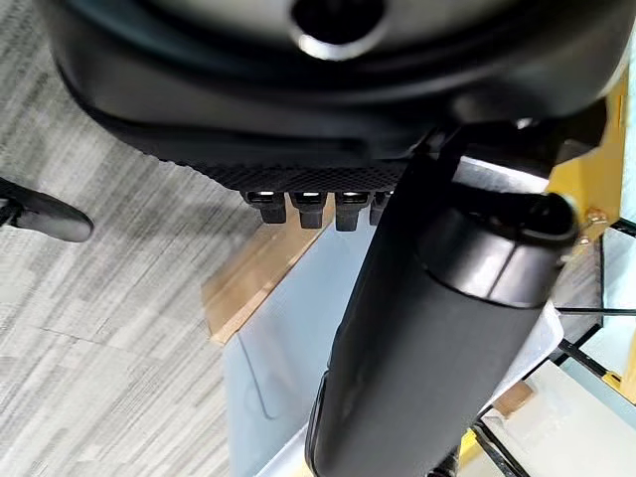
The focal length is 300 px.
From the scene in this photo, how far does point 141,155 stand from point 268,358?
42.1 centimetres

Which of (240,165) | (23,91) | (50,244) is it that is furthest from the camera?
(50,244)

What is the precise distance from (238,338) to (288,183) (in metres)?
0.56

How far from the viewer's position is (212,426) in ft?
3.26

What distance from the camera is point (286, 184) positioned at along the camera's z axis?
10.2 centimetres

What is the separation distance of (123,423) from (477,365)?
1.08 metres

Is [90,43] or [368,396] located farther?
[368,396]

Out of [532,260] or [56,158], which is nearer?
[532,260]

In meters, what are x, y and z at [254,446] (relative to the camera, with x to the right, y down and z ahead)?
(-0.115, 0.286, 0.440)

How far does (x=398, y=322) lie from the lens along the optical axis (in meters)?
0.07

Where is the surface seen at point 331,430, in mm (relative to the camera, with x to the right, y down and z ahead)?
(-1, 55, 91)

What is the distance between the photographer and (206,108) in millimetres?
53

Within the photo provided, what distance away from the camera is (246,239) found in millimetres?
704

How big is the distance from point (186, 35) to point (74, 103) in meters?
0.60

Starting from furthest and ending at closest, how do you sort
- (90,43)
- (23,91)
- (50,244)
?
(50,244), (23,91), (90,43)

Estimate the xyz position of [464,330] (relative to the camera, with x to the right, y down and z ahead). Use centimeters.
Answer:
(2.8, 1.7, 6.4)

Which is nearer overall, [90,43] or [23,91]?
[90,43]

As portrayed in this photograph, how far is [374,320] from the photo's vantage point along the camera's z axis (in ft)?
0.24

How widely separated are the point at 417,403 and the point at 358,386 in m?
0.01

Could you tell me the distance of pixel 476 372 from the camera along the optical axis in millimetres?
69

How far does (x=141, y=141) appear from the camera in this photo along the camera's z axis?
2.42 inches

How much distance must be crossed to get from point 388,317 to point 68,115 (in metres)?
0.63

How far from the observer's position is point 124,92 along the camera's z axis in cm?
5.1
